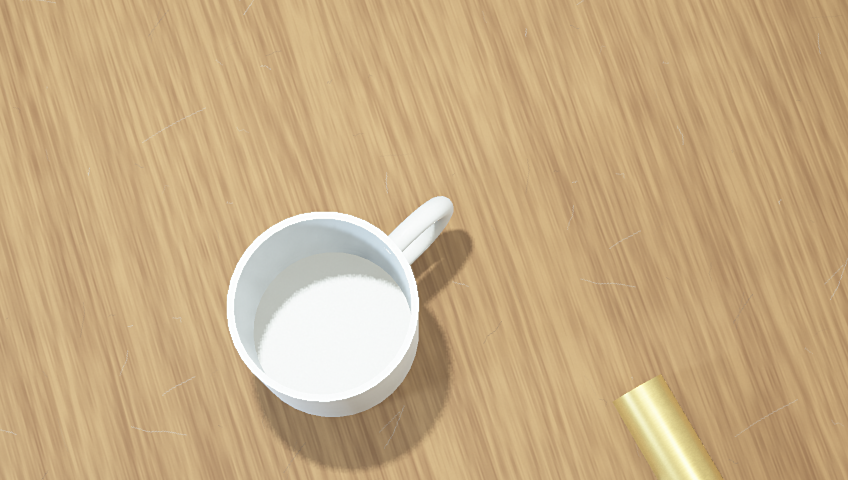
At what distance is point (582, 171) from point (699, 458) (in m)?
0.153

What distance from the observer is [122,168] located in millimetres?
784

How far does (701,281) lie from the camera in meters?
0.774

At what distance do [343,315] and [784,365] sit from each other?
0.706 feet

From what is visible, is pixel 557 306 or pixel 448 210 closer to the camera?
pixel 448 210

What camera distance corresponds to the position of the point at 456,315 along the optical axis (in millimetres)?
771

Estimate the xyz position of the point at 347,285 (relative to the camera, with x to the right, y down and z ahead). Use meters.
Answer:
(-0.037, 0.022, 0.770)

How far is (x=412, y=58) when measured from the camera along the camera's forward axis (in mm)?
795

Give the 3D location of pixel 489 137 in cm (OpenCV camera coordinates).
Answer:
(3.3, -5.1, 78.8)

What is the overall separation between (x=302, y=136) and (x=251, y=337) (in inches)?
4.19

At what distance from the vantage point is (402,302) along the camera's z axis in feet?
2.520

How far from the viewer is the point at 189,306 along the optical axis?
77.1cm

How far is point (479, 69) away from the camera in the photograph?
794 millimetres

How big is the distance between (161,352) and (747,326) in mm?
285

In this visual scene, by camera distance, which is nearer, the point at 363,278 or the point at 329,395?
the point at 329,395

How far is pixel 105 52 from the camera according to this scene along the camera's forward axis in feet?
2.610

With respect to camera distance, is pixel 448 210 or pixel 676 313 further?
pixel 676 313

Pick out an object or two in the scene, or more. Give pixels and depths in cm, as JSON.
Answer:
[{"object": "mug", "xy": [332, 307], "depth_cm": 76.7}]
